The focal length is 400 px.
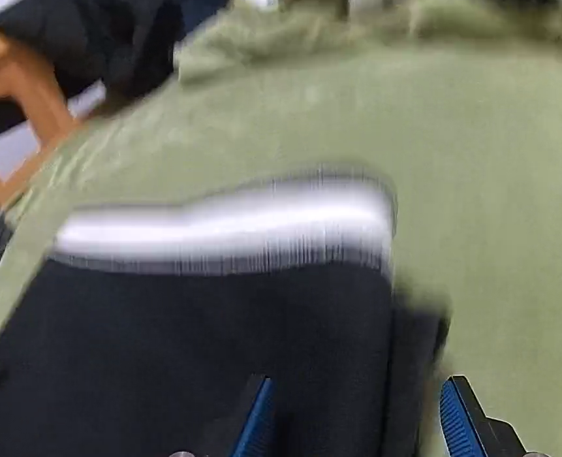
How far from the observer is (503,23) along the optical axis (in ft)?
1.635

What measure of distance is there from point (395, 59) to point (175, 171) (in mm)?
351

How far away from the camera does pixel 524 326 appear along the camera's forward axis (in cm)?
17.7

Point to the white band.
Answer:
[233, 228]

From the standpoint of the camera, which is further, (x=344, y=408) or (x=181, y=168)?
(x=181, y=168)

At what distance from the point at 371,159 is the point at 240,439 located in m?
0.299

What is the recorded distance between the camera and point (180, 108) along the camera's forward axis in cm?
72.1

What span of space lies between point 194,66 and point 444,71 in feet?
1.780

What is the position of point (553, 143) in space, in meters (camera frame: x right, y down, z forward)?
(0.231, -0.082, 0.288)

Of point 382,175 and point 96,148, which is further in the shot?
point 96,148

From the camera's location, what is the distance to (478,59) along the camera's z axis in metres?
0.478

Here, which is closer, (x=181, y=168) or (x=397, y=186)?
(x=397, y=186)

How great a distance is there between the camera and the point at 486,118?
0.348 m

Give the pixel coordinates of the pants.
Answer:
[194, 352]

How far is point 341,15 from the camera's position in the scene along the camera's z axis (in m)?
0.651

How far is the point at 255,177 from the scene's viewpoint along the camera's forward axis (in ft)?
1.299

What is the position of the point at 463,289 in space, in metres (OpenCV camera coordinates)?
(0.103, 0.034, 0.210)

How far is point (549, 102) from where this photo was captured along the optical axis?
34.2 centimetres

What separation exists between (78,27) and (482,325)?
96.6cm
